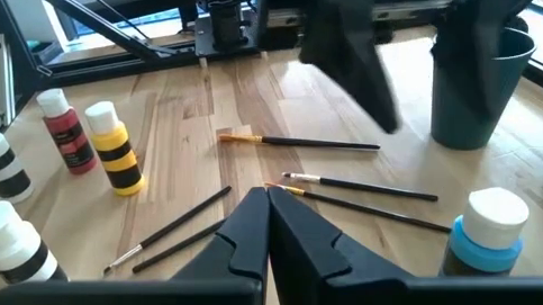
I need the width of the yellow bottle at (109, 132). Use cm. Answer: Looks like 3.2 centimetres.
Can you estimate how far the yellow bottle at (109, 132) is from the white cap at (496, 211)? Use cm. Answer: 30.3 centimetres
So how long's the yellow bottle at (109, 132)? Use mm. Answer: About 102 millimetres.
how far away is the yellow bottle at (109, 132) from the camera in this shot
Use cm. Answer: Approximately 34.5 centimetres.
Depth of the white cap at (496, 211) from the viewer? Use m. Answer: 0.187 metres, roughly.
